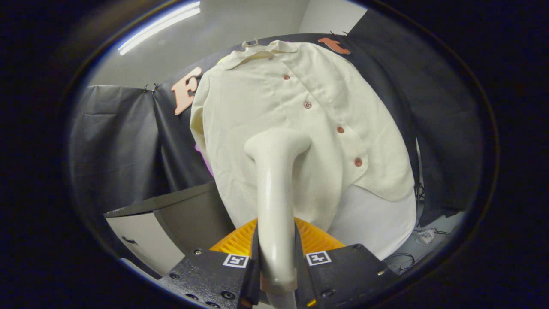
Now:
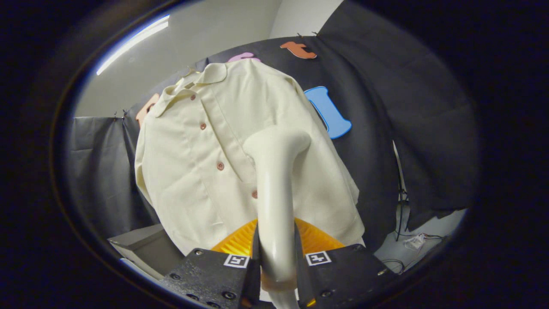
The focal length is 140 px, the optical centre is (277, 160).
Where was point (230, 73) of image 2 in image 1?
[300, 48]
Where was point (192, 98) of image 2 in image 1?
[270, 58]
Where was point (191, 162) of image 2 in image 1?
[275, 102]
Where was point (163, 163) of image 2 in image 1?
[236, 103]
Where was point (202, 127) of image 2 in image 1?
[286, 78]
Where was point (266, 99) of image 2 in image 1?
[337, 71]
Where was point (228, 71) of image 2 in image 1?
[297, 47]
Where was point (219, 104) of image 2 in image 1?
[299, 66]
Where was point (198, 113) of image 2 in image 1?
[280, 68]
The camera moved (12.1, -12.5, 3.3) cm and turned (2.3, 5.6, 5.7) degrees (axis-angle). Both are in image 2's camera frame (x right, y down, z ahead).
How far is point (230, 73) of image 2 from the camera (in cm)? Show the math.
Same point in image 1: (300, 48)
Lens distortion: too large to triangulate
Estimated depth ≈ 27.6 cm
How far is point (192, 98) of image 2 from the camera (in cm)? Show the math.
Same point in image 1: (270, 58)
Lens distortion: too large to triangulate
Estimated depth ≈ 25.3 cm
